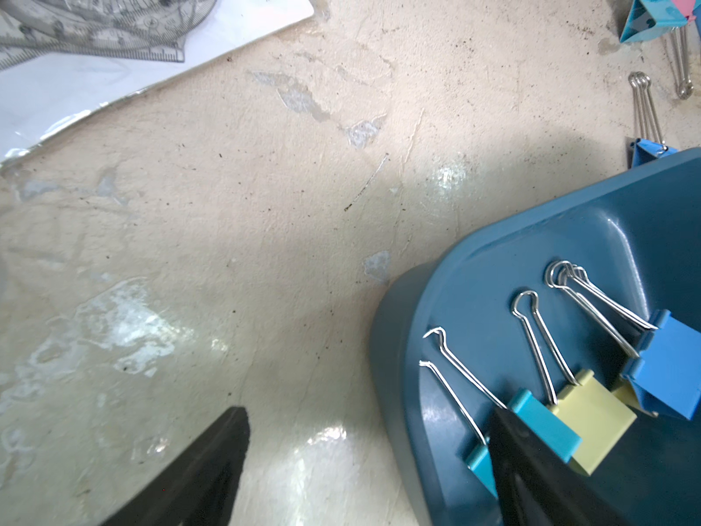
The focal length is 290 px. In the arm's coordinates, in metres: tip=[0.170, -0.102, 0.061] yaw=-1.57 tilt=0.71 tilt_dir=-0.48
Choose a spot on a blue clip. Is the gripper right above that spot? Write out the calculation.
Blue clip: at (649, 26)
Where the gripper would land: (340, 386)
Offset right in the image ≈ 0.239 m
Offset up in the image ≈ 0.236 m
Image right, in the arm's axes = (cos(yaw), sin(yaw)) = (cos(-1.57), sin(-1.57)) = (0.001, -1.000)
Image up, in the arm's axes = (-sin(yaw), cos(yaw)) = (1.000, 0.001)
Move = offset right × image right + offset up × image up = 0.239 × (0.001, -1.000) + 0.236 × (1.000, 0.001) = (0.236, -0.239) m
New position = tip + move = (0.170, -0.102) + (0.236, -0.239) = (0.406, -0.341) m
Length of the move = √(0.236² + (-0.239)²) = 0.336 m
Lined up (within 0.02 m)? 0.336 ≥ 0.02, so no
